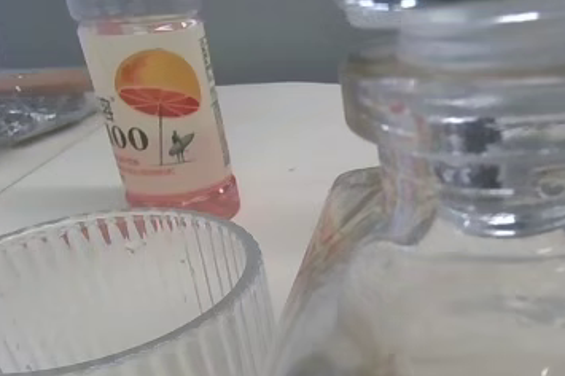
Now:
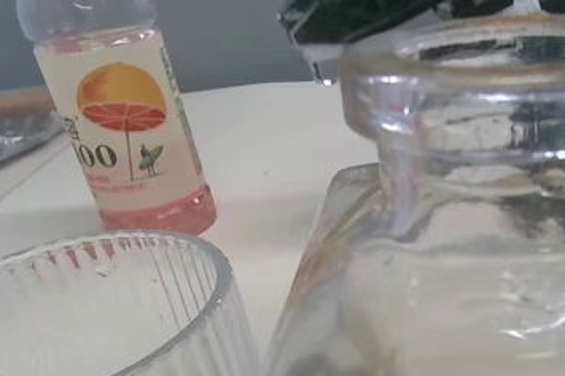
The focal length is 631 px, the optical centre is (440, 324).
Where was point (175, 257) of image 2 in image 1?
[205, 238]
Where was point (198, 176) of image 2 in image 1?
[225, 166]
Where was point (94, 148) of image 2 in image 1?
[127, 131]
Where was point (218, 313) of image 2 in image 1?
[246, 295]
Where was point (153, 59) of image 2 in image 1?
[193, 48]
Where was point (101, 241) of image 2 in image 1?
[133, 217]
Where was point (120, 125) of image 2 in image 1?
[154, 109]
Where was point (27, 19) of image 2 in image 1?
[75, 0]
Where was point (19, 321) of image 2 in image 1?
[47, 288]
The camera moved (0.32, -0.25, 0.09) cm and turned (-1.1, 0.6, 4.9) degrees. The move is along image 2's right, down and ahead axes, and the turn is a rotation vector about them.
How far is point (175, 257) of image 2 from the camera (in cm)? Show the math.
Match in image 1: (205, 238)
Lens distortion: small
With the camera's turn undone = (205, 238) rotated by (1.1, -0.6, -4.9) degrees = (190, 246)
Parallax in x = 190 − 175 = 15 px
Pixels from centre = 190 − 440 = -250 px
Depth = (focal length × move right − pixels from centre × move ahead) ÷ parallax = (631 × 0.32 − (-250) × 0.09) ÷ 15 = (201.92 − (-22.5)) ÷ 15 = 224.42 ÷ 15 = 15.0 cm
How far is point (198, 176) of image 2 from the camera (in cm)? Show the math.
Match in image 1: (225, 166)
Lens distortion: small
With the camera's turn undone = (225, 166) rotated by (1.1, -0.6, -4.9) degrees = (203, 172)
Parallax in x = 203 − 198 = 5 px, too small to triangulate
Depth by eye ≈ 33.4 cm
